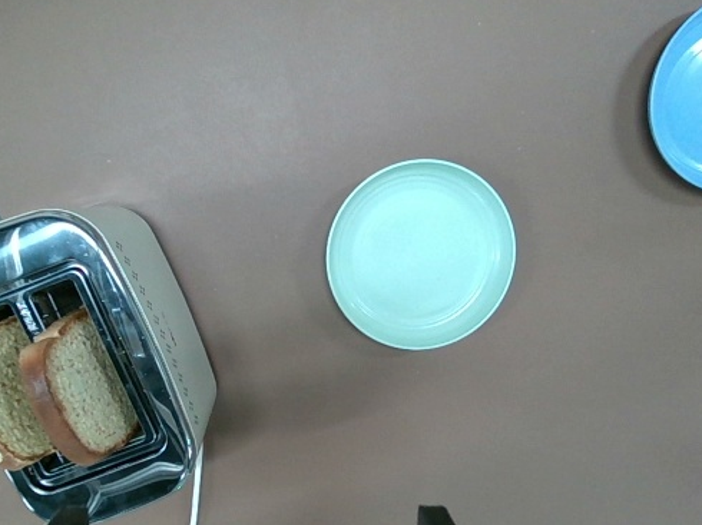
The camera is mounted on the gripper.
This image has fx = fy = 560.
Operator: If the camera swivels sideways, in which direction, left or right, does the toaster get centred before it is lost?
Robot: left
Operator: Would the test x > width / 2 evaluate to true for the toaster?
Robot: no
